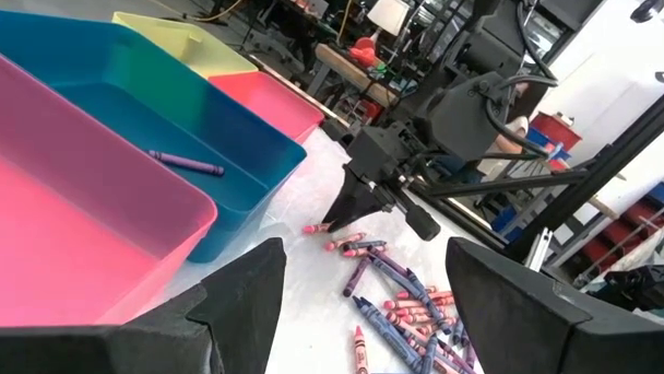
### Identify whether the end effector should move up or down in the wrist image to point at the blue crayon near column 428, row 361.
down

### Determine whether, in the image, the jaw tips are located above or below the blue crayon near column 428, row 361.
above

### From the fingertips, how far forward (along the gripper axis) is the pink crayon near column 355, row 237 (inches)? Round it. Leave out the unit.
12

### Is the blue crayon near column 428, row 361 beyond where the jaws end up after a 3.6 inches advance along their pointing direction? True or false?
true

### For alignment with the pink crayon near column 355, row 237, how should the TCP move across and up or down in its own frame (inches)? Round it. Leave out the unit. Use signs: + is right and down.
(1, 6)

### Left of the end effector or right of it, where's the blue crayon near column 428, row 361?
right

